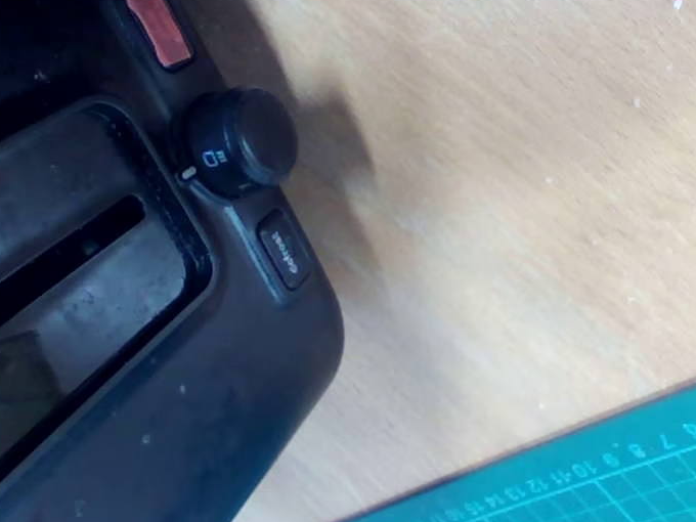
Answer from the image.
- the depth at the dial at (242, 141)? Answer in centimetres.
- Approx. 25.0 cm.
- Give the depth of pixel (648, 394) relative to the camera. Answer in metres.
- Approx. 0.314 m.
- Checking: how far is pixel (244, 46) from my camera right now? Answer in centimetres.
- Approx. 32.2 cm.
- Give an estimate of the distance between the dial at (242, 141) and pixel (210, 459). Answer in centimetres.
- Approx. 10.4 cm.
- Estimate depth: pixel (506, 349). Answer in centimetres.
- Approx. 33.8 cm.
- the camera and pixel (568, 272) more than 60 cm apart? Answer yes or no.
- No.
